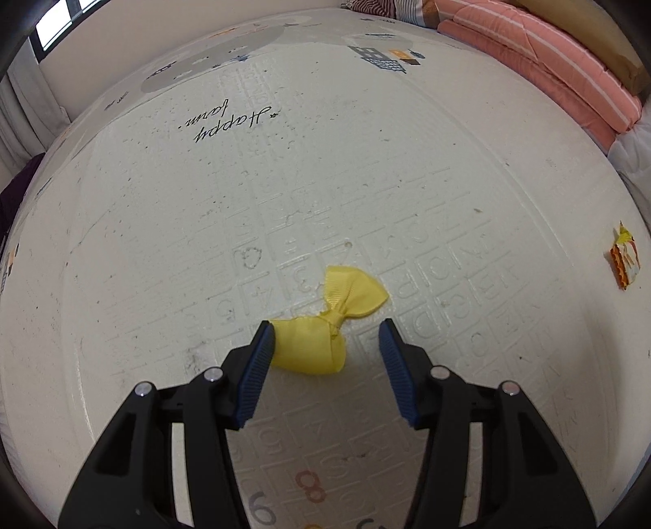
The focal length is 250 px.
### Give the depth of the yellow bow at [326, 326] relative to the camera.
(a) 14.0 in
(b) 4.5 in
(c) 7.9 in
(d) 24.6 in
b

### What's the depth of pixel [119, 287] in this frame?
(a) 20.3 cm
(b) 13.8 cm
b

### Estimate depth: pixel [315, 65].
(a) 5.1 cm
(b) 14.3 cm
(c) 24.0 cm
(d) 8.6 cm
c

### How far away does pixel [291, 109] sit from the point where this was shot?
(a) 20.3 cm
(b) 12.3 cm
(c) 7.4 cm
a

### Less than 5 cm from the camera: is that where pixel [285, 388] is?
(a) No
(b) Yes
a

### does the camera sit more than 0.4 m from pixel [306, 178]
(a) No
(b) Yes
a

